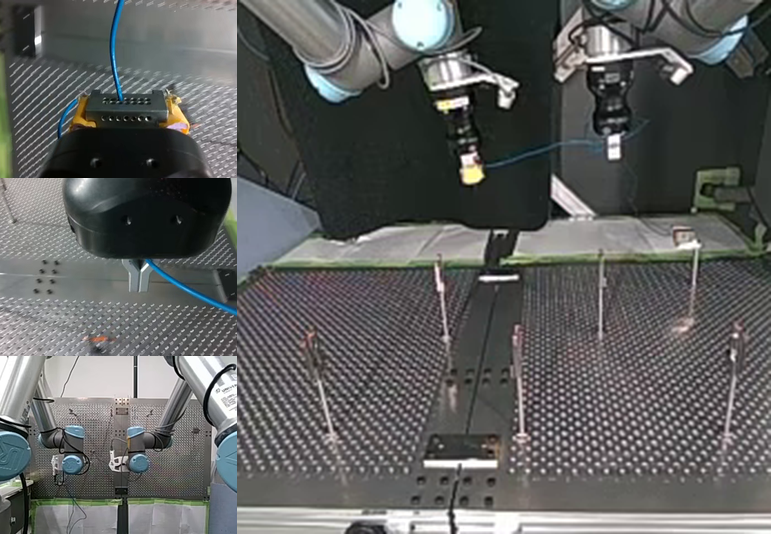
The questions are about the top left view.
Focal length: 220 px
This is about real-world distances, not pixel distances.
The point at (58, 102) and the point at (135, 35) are 0.236 m apart.
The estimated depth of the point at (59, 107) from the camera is 0.531 m.
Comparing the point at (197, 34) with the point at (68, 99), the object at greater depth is the point at (68, 99).
